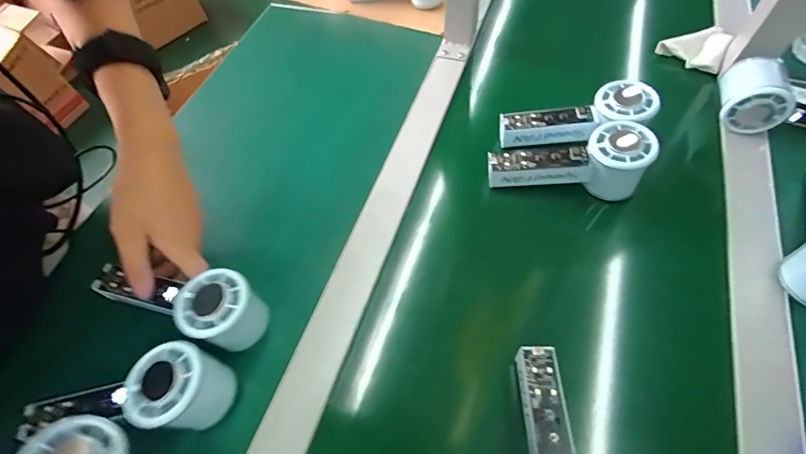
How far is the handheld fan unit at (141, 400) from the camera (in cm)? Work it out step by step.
Edges: (23, 408), (236, 394)
True span ≈ 16.3 cm
Span in the image = √((236 − 23)² + (408 − 394)²) = 213 px
Focal length ≈ 410 px
Depth = focal length × true span / span in the image = 410 × 16.3 / 213 = 31.4 cm
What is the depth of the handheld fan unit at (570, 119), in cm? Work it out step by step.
Edges: (500, 141), (658, 93)
True span ≈ 17.1 cm
Span in the image = √((658 − 500)² + (141 − 93)²) = 165 px
Depth = focal length × true span / span in the image = 410 × 17.1 / 165 = 42.5 cm
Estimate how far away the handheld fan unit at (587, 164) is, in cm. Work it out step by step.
Edges: (487, 156), (658, 156)
True span ≈ 16.9 cm
Span in the image = 658 − 487 = 171 px
Depth = focal length × true span / span in the image = 410 × 16.9 / 171 = 40.5 cm
